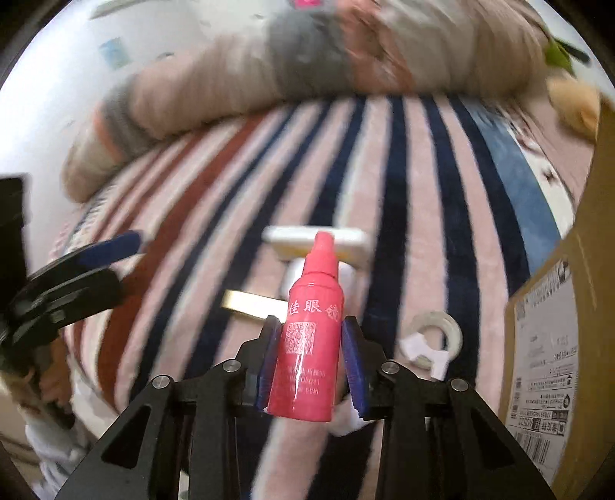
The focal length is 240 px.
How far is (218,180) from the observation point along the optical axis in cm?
33.8

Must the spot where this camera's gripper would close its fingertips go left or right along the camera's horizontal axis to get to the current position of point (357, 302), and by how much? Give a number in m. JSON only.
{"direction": "right", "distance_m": 0.039}

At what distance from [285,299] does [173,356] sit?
0.131 meters

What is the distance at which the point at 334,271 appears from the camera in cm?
14.1

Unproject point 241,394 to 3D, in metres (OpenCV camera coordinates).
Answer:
(-0.023, 0.045, 0.070)

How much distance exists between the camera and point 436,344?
0.150 meters

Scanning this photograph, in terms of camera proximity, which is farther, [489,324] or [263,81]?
[263,81]

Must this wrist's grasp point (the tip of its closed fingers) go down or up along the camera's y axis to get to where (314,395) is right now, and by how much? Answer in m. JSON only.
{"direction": "down", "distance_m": 0.022}

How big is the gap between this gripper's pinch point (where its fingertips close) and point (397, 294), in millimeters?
89

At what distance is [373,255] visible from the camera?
205 mm

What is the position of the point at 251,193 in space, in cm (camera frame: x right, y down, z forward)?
(-7.3, -9.0, 29.5)

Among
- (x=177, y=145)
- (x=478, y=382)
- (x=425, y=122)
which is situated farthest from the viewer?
(x=177, y=145)

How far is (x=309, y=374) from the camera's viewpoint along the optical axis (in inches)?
3.87

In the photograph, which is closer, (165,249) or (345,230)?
(345,230)

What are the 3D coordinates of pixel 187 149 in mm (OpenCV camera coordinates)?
(-281, -265, 456)

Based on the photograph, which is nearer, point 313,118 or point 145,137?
point 313,118

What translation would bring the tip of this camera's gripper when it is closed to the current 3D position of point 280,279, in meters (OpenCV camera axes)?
(-0.026, -0.021, 0.086)

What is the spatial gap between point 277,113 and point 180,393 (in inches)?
20.59

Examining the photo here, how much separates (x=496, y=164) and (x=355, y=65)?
314 mm

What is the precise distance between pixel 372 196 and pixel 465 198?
108 millimetres

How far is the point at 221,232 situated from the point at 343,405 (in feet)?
0.738

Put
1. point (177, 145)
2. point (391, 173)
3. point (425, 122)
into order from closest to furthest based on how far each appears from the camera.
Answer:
point (391, 173) < point (425, 122) < point (177, 145)

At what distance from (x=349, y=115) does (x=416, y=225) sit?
281mm

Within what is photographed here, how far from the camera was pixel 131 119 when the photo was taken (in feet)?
1.436

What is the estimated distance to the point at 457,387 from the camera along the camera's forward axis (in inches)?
2.45

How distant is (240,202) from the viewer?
29.0 centimetres

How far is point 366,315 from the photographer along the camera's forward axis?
17.9cm
